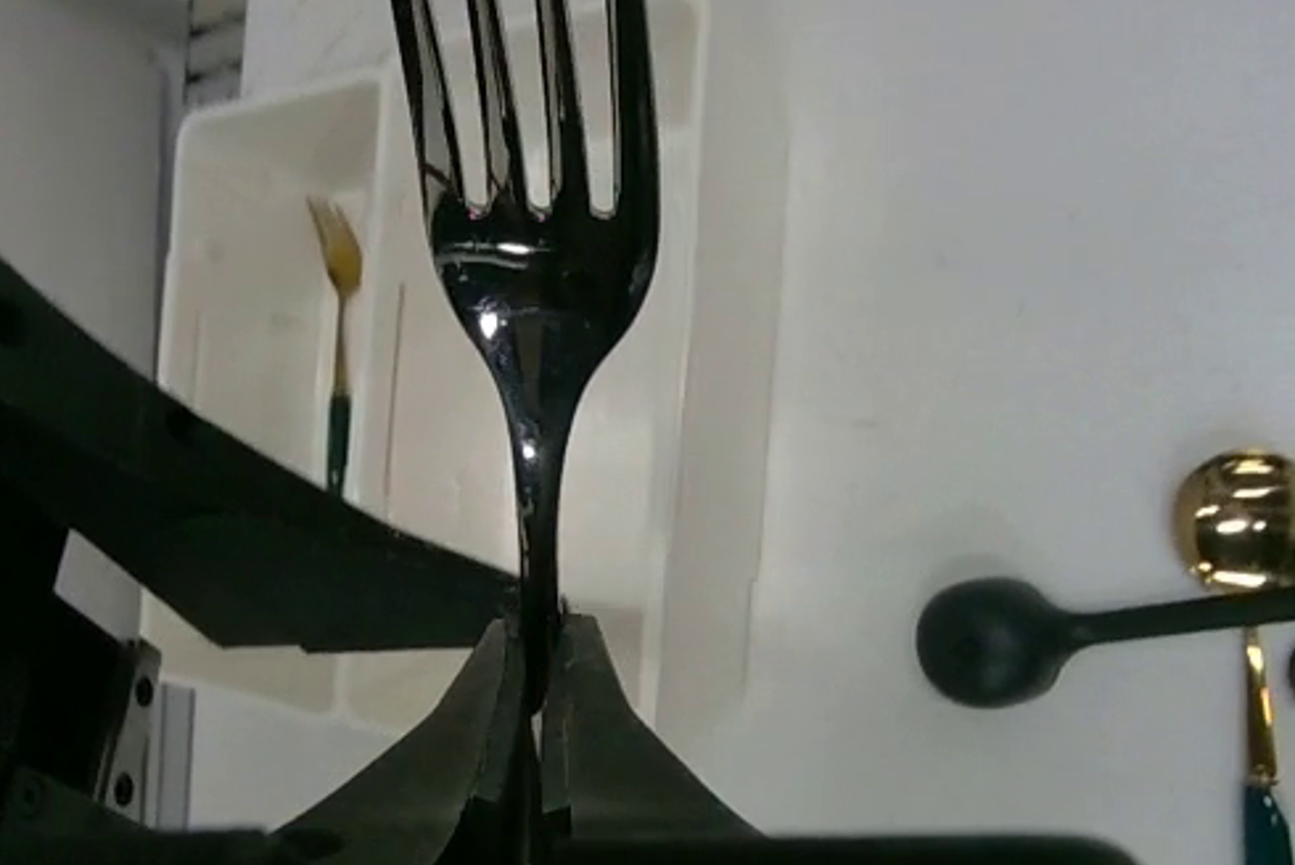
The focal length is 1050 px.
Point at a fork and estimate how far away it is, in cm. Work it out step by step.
Location: (548, 279)
Opposite edges: (445, 289), (656, 253)
Size in pixels = sqrt((656 - 445)^2 + (289 - 253)^2) = 214 px
True size: about 2.4 cm
Depth = focal length * true size / size in pixels = 1050 * 2.4 / 214 = 11.8 cm
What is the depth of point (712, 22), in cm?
33.5
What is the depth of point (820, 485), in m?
0.402
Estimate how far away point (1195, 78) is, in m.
0.336
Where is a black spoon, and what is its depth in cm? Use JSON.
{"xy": [995, 641], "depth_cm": 34.3}
